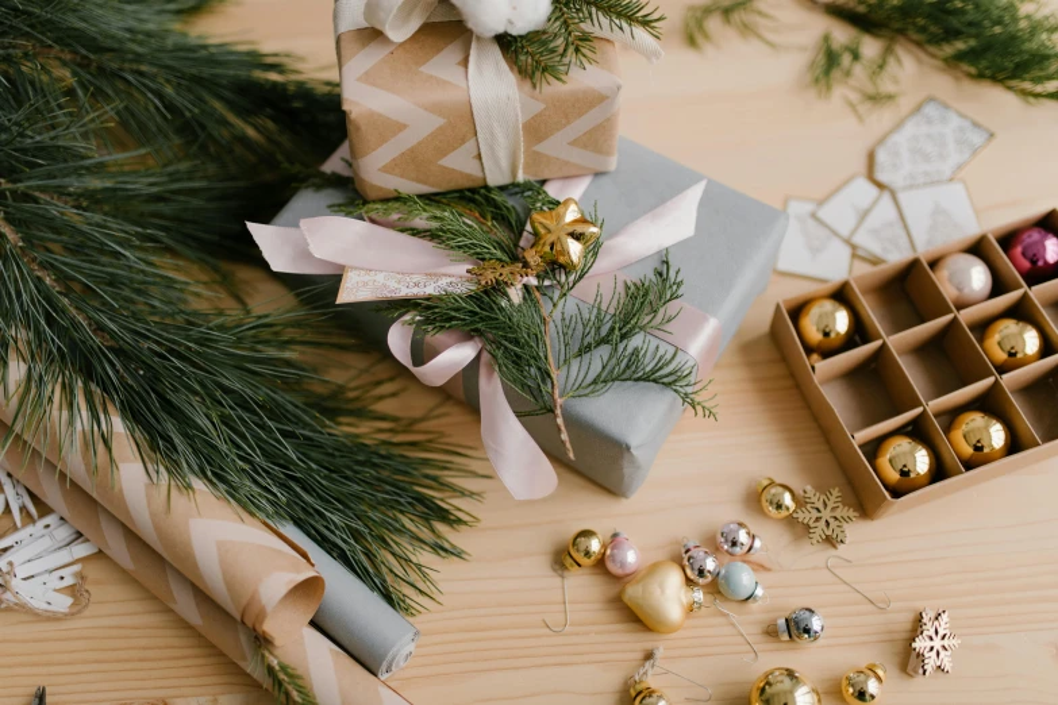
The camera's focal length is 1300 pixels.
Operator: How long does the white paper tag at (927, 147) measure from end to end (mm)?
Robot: 83 mm
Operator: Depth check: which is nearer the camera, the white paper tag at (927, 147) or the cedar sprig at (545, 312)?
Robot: The cedar sprig
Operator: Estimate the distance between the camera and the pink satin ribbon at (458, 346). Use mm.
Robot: 767 mm
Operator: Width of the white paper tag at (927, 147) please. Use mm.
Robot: 53 mm
